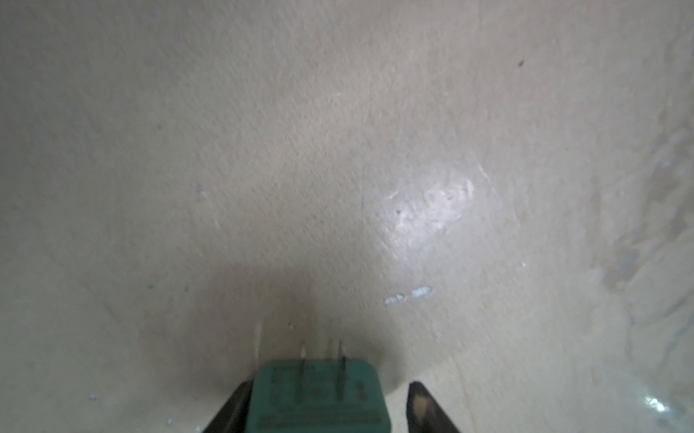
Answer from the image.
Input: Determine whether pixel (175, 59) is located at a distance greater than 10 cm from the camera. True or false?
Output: false
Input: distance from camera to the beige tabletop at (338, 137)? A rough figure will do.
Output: 8 cm
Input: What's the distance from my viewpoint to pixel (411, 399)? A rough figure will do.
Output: 9 cm
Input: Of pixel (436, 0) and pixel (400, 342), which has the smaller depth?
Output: pixel (436, 0)
